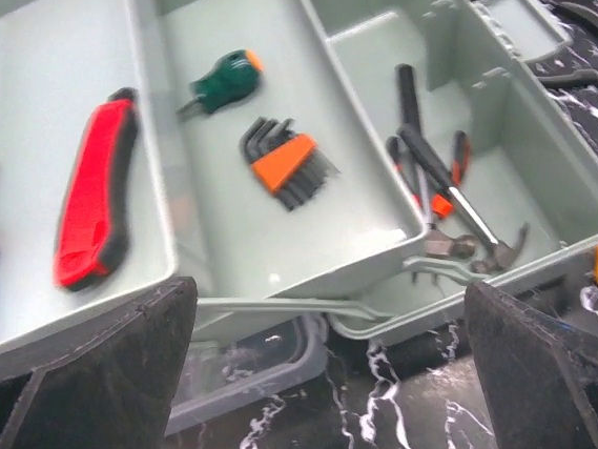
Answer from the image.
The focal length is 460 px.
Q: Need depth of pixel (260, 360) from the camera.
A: 16.8 inches
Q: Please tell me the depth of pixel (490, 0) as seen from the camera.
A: 16.4 inches
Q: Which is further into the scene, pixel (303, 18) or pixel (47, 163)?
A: pixel (303, 18)
